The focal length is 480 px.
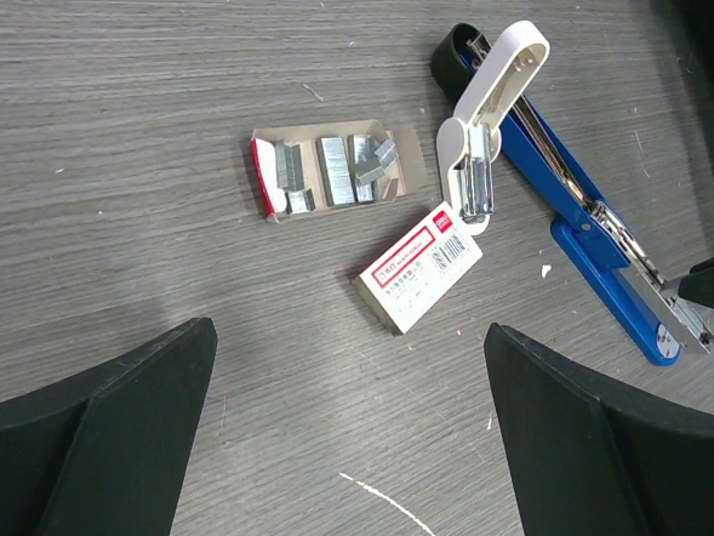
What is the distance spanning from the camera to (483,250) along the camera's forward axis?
0.29 metres

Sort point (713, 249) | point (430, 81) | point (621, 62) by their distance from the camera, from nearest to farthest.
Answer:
point (430, 81)
point (621, 62)
point (713, 249)

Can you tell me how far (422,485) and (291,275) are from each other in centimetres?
13.3

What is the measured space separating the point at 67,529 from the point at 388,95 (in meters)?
0.25

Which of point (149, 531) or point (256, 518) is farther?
point (256, 518)

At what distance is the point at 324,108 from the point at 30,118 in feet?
0.43

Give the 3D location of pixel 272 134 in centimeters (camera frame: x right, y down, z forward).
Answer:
(-4.0, -6.3, 22.6)

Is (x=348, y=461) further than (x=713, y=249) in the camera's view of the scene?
No

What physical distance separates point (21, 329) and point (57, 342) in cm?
1.3

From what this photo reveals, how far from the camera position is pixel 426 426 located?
0.26 m

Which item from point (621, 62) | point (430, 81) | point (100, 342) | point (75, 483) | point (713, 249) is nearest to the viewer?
point (75, 483)

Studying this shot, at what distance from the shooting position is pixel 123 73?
0.676ft

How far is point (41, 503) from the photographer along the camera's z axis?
68 millimetres

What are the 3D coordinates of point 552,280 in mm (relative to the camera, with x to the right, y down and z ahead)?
(129, 8, 313)

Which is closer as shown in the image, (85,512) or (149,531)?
(85,512)

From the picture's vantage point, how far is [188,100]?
218 millimetres

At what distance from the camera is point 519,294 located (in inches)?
11.76

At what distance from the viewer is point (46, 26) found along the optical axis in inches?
7.66

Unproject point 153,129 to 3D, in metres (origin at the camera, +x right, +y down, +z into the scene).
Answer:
(-0.090, -0.061, 0.210)

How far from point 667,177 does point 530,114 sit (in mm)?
183

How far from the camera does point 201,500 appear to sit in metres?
0.20

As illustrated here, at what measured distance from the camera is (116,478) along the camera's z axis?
8.9cm

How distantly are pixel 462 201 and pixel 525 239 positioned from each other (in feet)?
0.20
